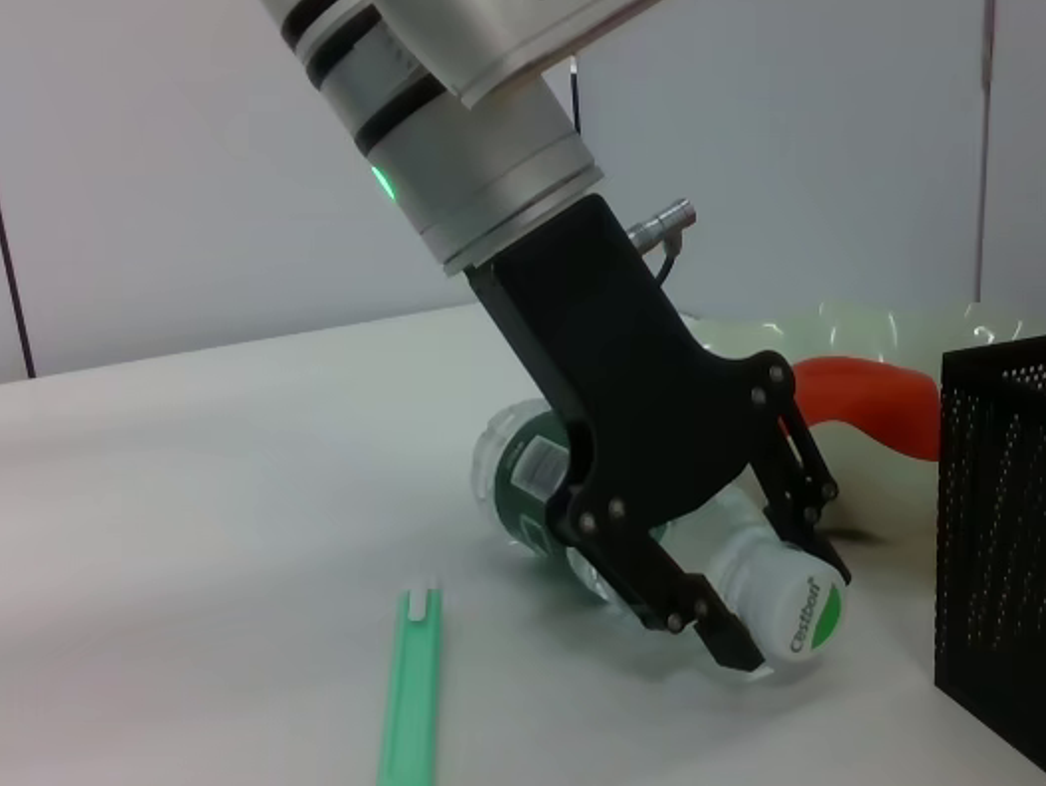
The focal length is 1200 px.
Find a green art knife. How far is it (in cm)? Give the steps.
Position in the image: (408, 699)
Endpoints: (387, 703), (438, 707)
Apparent size = sqrt((438 - 387)^2 + (707 - 703)^2) = 51 px
Actual size: about 1.6 cm
Distance from the camera = focal length * actual size / apparent size = 1200 * 1.6 / 51 = 37.6 cm
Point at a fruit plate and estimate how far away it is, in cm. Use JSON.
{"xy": [899, 325], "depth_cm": 61.7}
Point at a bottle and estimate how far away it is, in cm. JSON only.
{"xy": [516, 488], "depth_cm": 44.4}
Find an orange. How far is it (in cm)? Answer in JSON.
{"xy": [870, 400], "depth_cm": 46.9}
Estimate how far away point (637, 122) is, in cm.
85.9
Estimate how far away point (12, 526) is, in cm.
54.1
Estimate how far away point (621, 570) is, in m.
0.340
